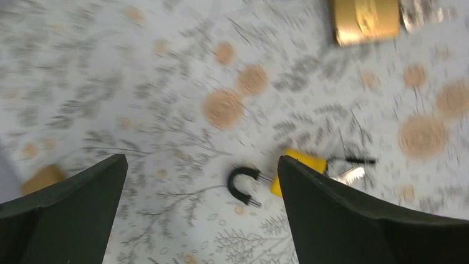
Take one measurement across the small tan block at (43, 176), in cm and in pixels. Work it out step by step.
Real size ≈ 4.6 cm
Opposite edges: (21, 186), (61, 170)
Apparent size = √((61 − 21)² + (186 − 170)²) = 43 px
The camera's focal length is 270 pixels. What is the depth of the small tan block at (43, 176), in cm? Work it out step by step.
Distance from the camera = focal length × real size ÷ apparent size = 270 × 4.6 ÷ 43 = 28.9 cm
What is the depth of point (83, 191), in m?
0.098
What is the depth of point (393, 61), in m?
0.241
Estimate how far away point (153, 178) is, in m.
0.285
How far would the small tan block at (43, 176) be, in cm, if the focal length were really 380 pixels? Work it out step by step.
Distance from the camera = focal length × real size ÷ apparent size = 380 × 4.6 ÷ 43 = 40.7 cm
